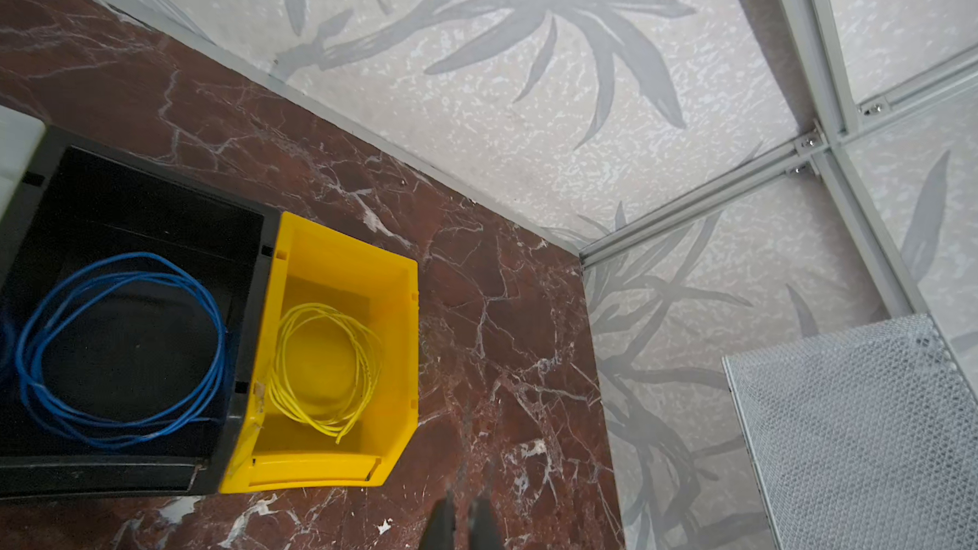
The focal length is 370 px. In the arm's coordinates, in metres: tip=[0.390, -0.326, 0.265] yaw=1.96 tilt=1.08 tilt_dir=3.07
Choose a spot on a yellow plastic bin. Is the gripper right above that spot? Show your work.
Yellow plastic bin: at (346, 255)
Spot straight below the gripper: (229, 509)
Gap right in the picture ≈ 0.030 m
Gap up in the picture ≈ 0.179 m
Picture right, in the arm's axes = (cos(yaw), sin(yaw)) = (cos(1.96), sin(1.96)) = (-0.379, 0.925)
Picture up, in the arm's axes = (-sin(yaw), cos(yaw)) = (-0.925, -0.379)
Move = gap right * picture right + gap up * picture up = 0.030 * (-0.379, 0.925) + 0.179 * (-0.925, -0.379) = (-0.177, -0.040) m
New position = tip + move = (0.390, -0.326) + (-0.177, -0.040) = (0.213, -0.366) m
Distance to move = sqrt((-0.177)^2 + (-0.040)^2) = 0.181 m
Lined up (within 0.02 m)? 0.181 >= 0.02, so no
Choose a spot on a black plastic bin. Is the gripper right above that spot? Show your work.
Black plastic bin: at (124, 210)
Spot straight below the gripper: (229, 509)
Gap right in the picture ≈ -0.111 m
Gap up in the picture ≈ 0.172 m
Picture right, in the arm's axes = (cos(yaw), sin(yaw)) = (cos(1.96), sin(1.96)) = (-0.379, 0.925)
Picture up, in the arm's axes = (-sin(yaw), cos(yaw)) = (-0.925, -0.379)
Move = gap right * picture right + gap up * picture up = -0.111 * (-0.379, 0.925) + 0.172 * (-0.925, -0.379) = (-0.117, -0.168) m
New position = tip + move = (0.390, -0.326) + (-0.117, -0.168) = (0.273, -0.494) m
Distance to move = sqrt((-0.117)^2 + (-0.168)^2) = 0.205 m
Lined up (within 0.02 m)? 0.205 >= 0.02, so no
